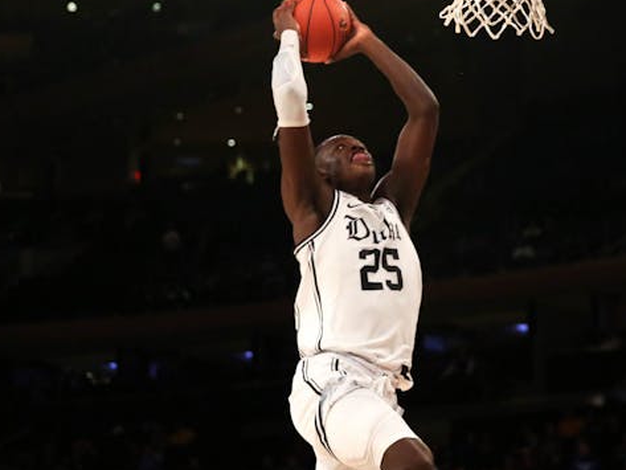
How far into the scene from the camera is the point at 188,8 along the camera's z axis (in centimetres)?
2926

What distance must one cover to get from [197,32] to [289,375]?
601 cm

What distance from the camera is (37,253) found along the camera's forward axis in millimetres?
29611

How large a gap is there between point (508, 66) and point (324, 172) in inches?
883

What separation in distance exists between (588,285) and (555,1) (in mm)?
5284

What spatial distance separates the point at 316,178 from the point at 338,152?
1.06 feet

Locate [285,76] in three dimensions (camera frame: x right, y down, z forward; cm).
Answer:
(-9, -52, 573)

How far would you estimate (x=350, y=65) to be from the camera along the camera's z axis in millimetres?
28195

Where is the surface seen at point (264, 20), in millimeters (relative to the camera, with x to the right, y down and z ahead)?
(-745, -3273, 26948)

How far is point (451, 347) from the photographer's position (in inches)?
1056

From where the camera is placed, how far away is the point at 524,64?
28738mm

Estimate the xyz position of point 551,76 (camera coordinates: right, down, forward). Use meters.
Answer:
(3.91, -2.61, 28.80)

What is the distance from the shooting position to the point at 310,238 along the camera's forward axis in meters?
5.98

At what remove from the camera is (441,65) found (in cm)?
2835

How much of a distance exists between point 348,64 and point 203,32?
2.38 meters

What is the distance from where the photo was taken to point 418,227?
26.3m

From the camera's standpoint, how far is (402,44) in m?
28.1
